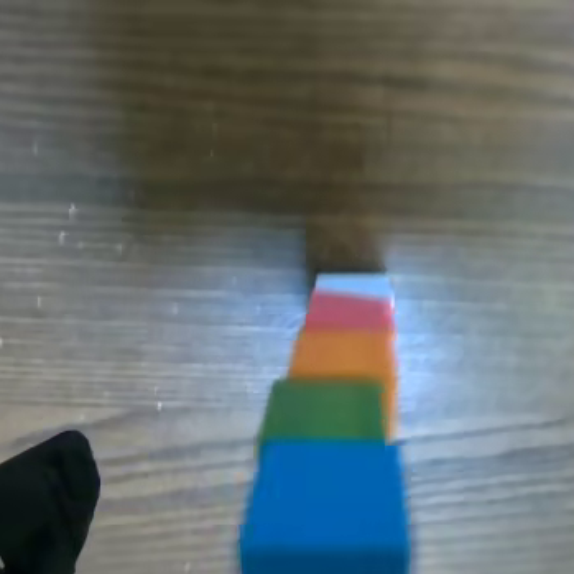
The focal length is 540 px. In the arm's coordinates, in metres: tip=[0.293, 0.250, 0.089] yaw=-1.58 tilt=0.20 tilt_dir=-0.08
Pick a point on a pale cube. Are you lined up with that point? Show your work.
Pale cube: pixel (357, 290)
Spot straight below the gripper: (357, 465)
Error right in the picture ≈ 0.000 m
Error up in the picture ≈ 0.008 m
Picture right, in the arm's axes = (cos(yaw), sin(yaw)) = (cos(-1.58), sin(-1.58)) = (-0.009, -1.000)
Picture up, in the arm's axes = (-sin(yaw), cos(yaw)) = (1.000, -0.009)
Move = error right × picture right + error up × picture up = 0.000 × (-0.009, -1.000) + 0.008 × (1.000, -0.009) = (0.008, 0.000) m
Goal = tip + move = (0.293, 0.250) + (0.008, 0.000) = (0.301, 0.250) m
Distance to move = √(0.008² + 0.000²) = 0.008 m
Lined up (within 0.02 m)? 0.008 < 0.02, so yes
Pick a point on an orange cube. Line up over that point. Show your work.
Orange cube: pixel (346, 356)
Spot straight below the gripper: (357, 465)
Error right in the picture ≈ -0.003 m
Error up in the picture ≈ 0.006 m
Picture right, in the arm's axes = (cos(yaw), sin(yaw)) = (cos(-1.58), sin(-1.58)) = (-0.009, -1.000)
Picture up, in the arm's axes = (-sin(yaw), cos(yaw)) = (1.000, -0.009)
Move = error right × picture right + error up × picture up = -0.003 × (-0.009, -1.000) + 0.006 × (1.000, -0.009) = (0.006, 0.003) m
Goal = tip + move = (0.293, 0.250) + (0.006, 0.003) = (0.299, 0.253) m
Distance to move = √(0.006² + 0.003²) = 0.007 m
Lined up before the move (within 0.02 m)? 0.007 < 0.02, so yes
